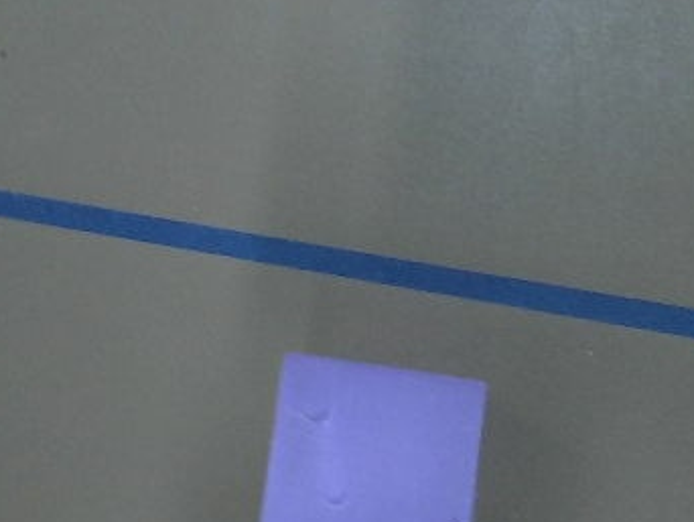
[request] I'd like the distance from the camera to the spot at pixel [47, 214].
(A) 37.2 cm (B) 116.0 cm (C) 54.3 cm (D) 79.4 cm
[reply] A
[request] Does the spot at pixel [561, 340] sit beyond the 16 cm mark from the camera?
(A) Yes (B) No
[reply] A
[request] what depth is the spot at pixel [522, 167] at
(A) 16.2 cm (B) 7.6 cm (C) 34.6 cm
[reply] C
